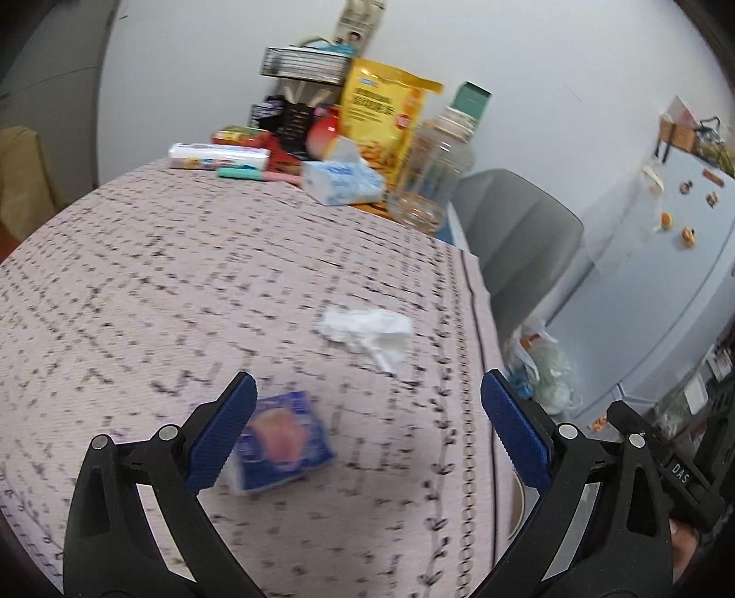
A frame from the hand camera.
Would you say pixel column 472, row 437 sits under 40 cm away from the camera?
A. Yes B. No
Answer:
A
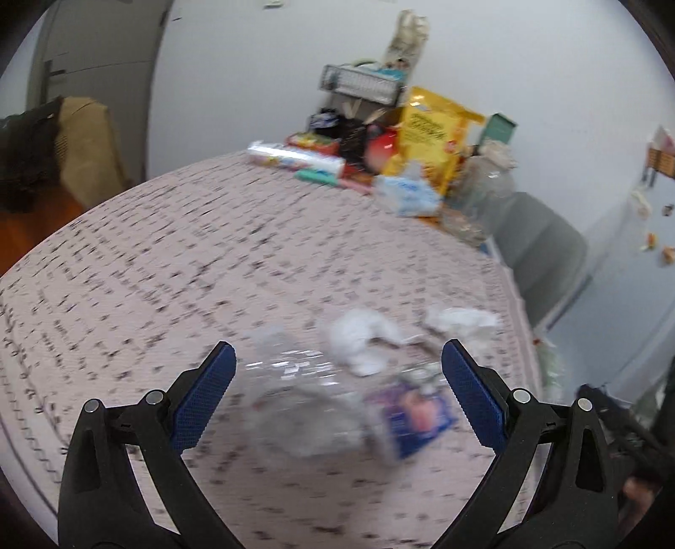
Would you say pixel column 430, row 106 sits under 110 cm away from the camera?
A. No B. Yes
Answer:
B
